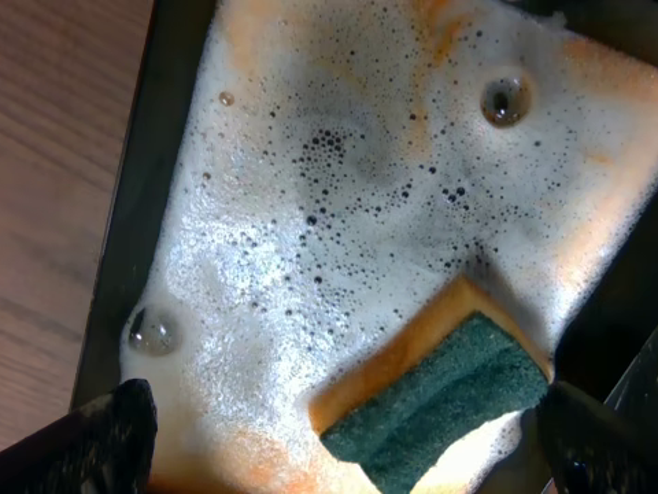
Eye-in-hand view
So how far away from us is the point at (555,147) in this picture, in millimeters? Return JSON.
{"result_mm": 164}
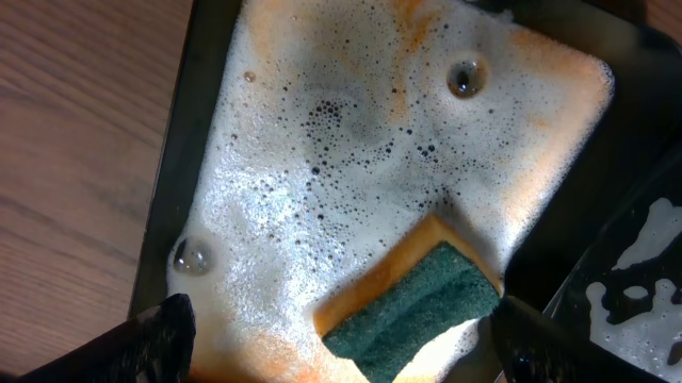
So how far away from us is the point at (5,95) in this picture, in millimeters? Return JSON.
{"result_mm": 172}
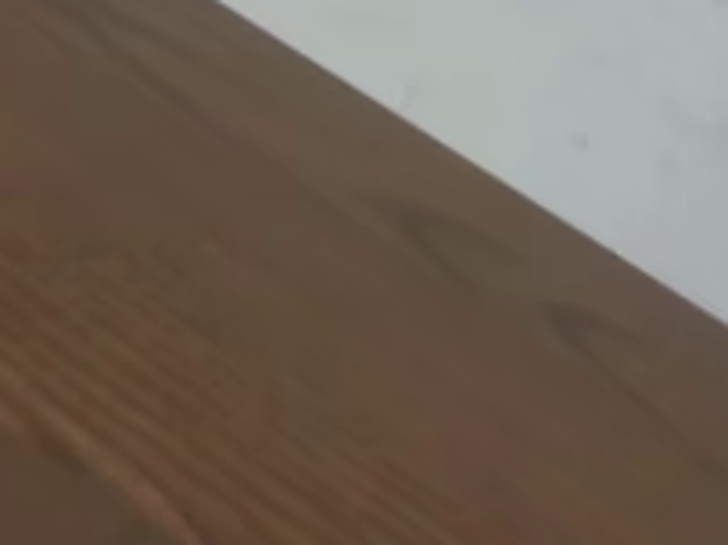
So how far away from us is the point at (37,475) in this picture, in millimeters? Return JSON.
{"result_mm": 315}
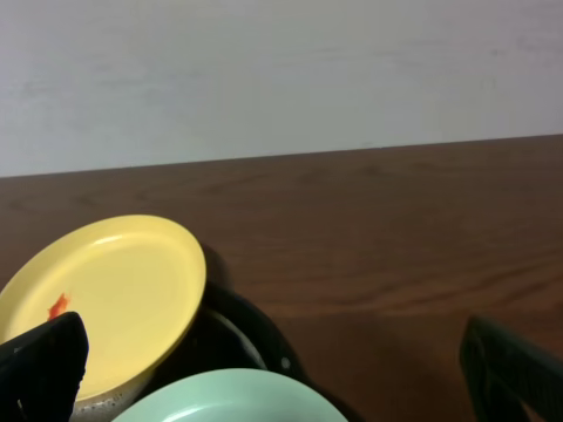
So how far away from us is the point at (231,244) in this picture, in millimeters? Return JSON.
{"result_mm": 421}
